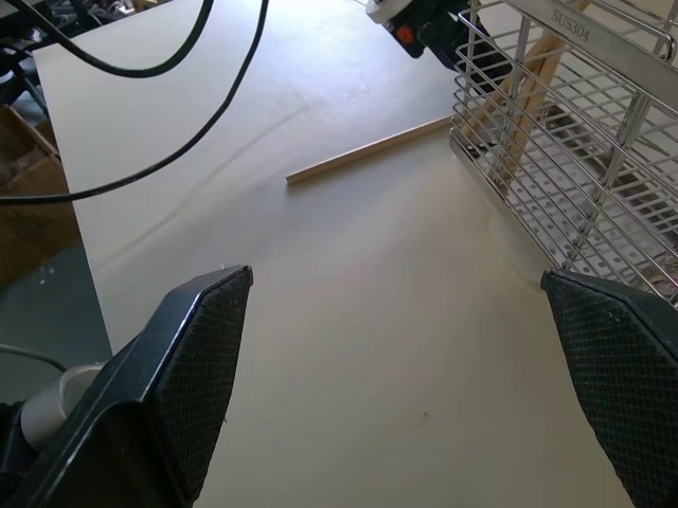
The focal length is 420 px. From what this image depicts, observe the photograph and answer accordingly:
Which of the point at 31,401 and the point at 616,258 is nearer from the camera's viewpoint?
the point at 616,258

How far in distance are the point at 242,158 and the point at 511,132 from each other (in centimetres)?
21.9

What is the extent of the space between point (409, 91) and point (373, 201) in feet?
0.493

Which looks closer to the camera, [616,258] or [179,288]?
[179,288]

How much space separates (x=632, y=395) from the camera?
0.224ft

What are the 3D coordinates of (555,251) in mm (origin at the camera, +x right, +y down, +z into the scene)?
(135, -1, 254)

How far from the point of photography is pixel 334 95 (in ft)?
1.345

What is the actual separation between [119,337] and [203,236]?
0.090 m

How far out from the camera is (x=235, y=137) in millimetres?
386

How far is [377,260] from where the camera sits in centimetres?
27.4

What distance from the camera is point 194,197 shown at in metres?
0.342

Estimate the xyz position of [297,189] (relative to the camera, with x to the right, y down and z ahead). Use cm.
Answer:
(-2.9, -5.0, 33.0)

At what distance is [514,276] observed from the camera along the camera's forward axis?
0.823ft

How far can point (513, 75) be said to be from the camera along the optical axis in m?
0.218

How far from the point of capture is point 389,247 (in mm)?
280

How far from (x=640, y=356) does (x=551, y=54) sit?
0.182 m

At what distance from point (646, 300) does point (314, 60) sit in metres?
0.452

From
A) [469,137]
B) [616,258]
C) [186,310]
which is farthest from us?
[469,137]

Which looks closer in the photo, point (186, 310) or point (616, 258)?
point (186, 310)

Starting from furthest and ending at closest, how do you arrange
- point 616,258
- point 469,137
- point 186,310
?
1. point 469,137
2. point 616,258
3. point 186,310

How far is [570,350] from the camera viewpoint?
0.290ft

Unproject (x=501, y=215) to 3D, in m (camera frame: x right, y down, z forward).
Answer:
(0.113, -0.026, 0.282)

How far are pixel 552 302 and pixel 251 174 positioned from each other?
290 millimetres
